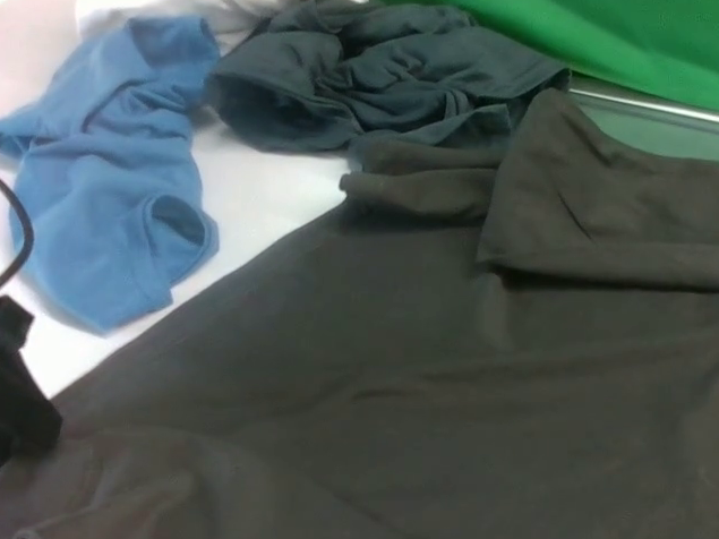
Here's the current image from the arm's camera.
(1) i need the depth for the surface at (699, 93)
In millimetres, please. Tell me briefly.
Solution: 693 millimetres or so.
(2) From where the camera stands, is the surface at (461, 429) or the surface at (463, 207) closer? Tell me briefly.
Solution: That would be the surface at (461, 429).
(3) What is the distance between the surface at (100, 454) and the surface at (90, 234), measured point to point? In millimetres, please. Tell me briefly.
Solution: Close to 171 millimetres.
(4) Based on this photo, what's the distance between the surface at (461, 429) and the surface at (463, 207)? In millimetres, please. Tell me briefly.
Solution: Just about 178 millimetres.
(5) Quick one: depth of the surface at (100, 454)? In millimetres, please. Tell me briefly.
Solution: Estimated at 584 millimetres.
(6) Is the surface at (388, 367) farther from the camera than the surface at (90, 234), or is it the other way around? Tell me briefly.
Solution: Farther: the surface at (90, 234)
(7) How far into the scene is the surface at (645, 409), counting from the camera? In millimetres, please. Tell me briefly.
Solution: Roughly 512 millimetres from the viewpoint.
(8) Distance between the surface at (388, 367) and the surface at (699, 93) please
In millimetres, please. Tell me briefly.
Solution: roughly 302 millimetres
